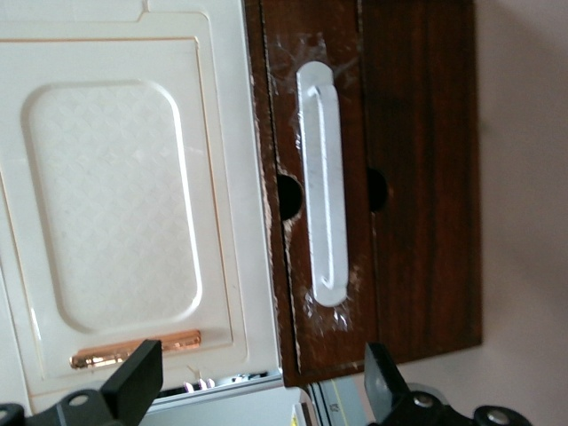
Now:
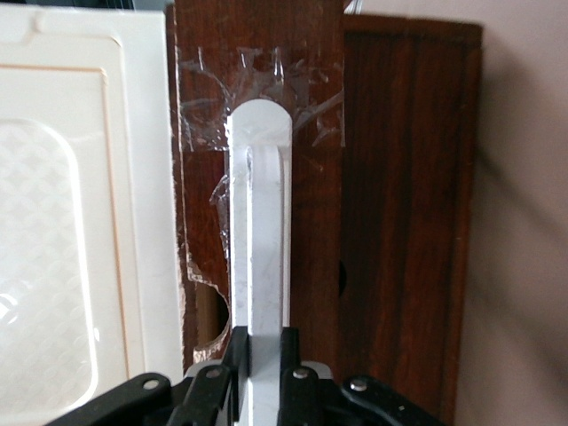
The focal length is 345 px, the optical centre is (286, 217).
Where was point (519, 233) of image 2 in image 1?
[520, 132]
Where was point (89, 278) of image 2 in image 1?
[191, 205]
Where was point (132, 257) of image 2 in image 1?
[224, 185]
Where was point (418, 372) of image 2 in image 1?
[452, 264]
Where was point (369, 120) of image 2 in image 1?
[397, 63]
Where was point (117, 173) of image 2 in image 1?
[210, 118]
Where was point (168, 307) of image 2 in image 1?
[254, 224]
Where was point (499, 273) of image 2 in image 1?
[507, 168]
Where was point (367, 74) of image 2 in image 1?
[392, 27]
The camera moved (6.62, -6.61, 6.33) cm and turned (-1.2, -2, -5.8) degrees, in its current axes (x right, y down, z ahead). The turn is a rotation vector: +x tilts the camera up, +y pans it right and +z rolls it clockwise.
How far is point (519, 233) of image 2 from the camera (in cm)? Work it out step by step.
In image 1: (520, 132)
Lens distortion: small
Corrected for the turn = (520, 132) rotated by (1.2, 2, 5.8) degrees = (547, 148)
Disparity in y = 148 - 233 = -85 px
Pixels from centre = 148 - 217 = -69 px
Depth = (focal length * move down - pixels from centre * move ahead) / disparity = (345 * (-6.61) - (-69) * 6.33) / (-85) = (-2280.45 - (-436.77)) / (-85) = -1843.68 / (-85) = 21.7 cm
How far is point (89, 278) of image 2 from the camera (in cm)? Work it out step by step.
In image 1: (191, 205)
Lens distortion: small
Corrected for the turn = (191, 205) rotated by (1.2, 2, 5.8) degrees = (206, 189)
Disparity in x = 206 - 89 = 117 px
Pixels from centre = 206 - 286 = -80 px
Depth = (focal length * move right - pixels from centre * move ahead) / disparity = (345 * 6.62 - (-80) * 6.33) / 117 = (2283.9 - (-506.4)) / 117 = 2790.3 / 117 = 23.8 cm
